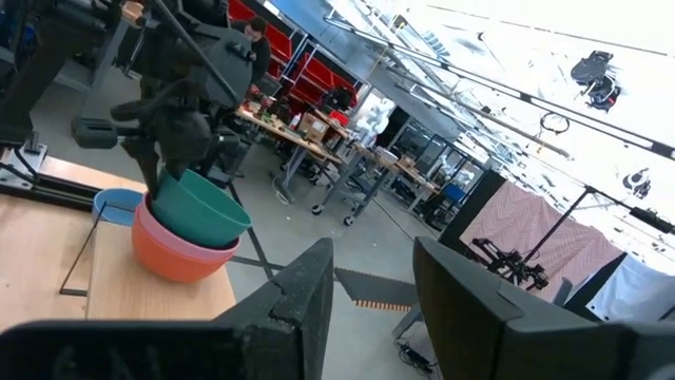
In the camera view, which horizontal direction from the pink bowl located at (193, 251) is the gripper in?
Right.
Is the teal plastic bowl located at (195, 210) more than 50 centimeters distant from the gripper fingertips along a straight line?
No.
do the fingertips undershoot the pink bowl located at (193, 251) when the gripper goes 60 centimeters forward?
No.
